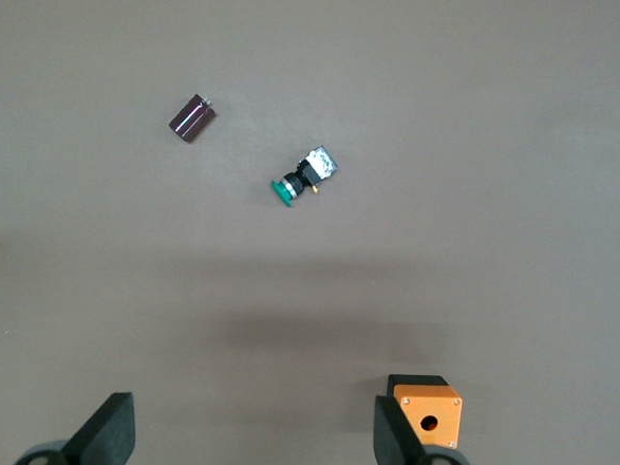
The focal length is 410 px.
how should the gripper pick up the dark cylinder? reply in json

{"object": "dark cylinder", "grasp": "close the fingers across its sides, around the middle", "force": "gentle", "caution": "it may roll, so approach slowly and avoid the pins at its end"}

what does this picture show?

it's a view from above of a plain grey surface with a couple of small electrical-looking parts on it, and black gripper fingers and an orange block at the bottom edge.

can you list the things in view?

a dark shiny cylinder, a push-button-like part with a green end, an orange and black block, and two black gripper fingers.

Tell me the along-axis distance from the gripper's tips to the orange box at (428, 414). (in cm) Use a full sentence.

The forward distance from the fingertips along the gripper's pointing direction to the orange box at (428, 414) is 32.5 cm.

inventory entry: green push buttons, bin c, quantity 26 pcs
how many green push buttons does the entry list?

26 pcs

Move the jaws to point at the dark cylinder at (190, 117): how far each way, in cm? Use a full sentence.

The horizontal and vertical correction to target the dark cylinder at (190, 117) is 9.7 cm left and 18.4 cm up.

